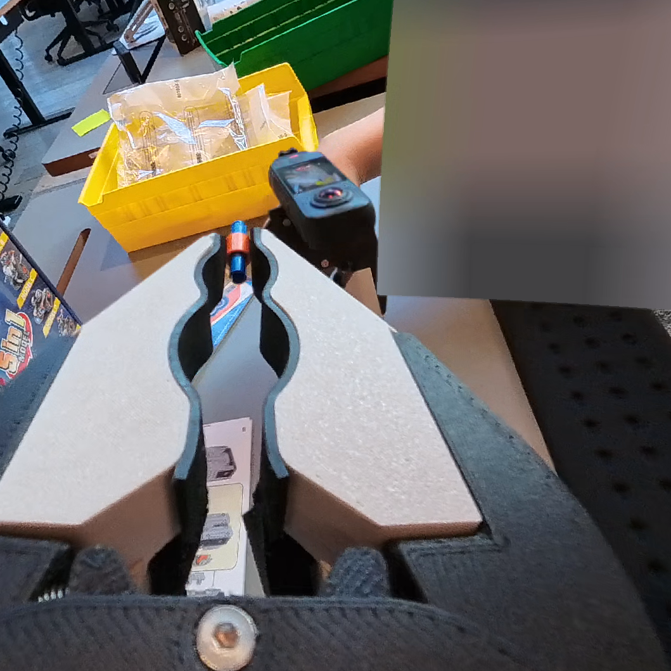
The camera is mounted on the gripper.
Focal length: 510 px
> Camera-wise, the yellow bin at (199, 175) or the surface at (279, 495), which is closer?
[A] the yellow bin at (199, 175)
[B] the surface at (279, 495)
B
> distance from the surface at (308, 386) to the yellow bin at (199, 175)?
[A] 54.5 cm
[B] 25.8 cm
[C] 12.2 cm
A
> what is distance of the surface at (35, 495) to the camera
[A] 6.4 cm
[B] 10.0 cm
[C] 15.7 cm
A
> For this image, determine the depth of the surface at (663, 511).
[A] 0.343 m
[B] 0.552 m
A
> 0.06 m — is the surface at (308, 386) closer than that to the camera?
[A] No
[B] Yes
A
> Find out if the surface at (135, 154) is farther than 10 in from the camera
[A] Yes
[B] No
A
